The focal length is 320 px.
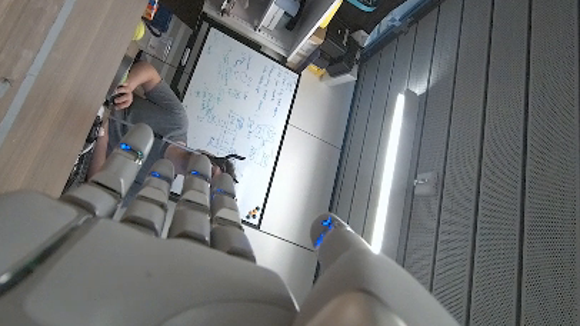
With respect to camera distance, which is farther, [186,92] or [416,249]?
[186,92]

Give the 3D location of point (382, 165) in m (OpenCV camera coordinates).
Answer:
(0.649, 0.014, 2.383)

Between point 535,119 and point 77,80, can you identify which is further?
point 535,119

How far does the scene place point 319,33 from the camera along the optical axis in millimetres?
2479

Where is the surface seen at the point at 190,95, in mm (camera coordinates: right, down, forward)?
(-703, -440, 2153)

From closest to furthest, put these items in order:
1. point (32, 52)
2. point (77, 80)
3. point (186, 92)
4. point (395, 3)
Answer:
point (32, 52) → point (77, 80) → point (186, 92) → point (395, 3)

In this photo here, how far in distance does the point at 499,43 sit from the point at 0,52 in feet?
7.233

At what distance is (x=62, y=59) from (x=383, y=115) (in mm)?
2474

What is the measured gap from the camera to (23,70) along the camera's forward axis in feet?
0.804

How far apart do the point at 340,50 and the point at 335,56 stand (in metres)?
0.069

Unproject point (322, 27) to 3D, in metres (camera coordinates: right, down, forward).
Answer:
(0.228, -0.943, 2.444)

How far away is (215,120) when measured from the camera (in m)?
2.202

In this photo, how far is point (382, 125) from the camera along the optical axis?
2.549 meters

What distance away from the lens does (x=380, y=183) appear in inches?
91.59

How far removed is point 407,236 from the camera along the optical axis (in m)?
1.948

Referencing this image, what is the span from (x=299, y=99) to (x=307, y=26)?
24.35 inches

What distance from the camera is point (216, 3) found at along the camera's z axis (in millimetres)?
2416

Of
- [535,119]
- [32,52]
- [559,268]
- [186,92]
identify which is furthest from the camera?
[186,92]

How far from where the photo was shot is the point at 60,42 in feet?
0.954

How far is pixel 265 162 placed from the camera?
2.328 meters

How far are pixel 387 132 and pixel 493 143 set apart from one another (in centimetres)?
82.9

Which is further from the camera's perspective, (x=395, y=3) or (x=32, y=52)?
(x=395, y=3)

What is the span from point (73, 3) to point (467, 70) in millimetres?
2149
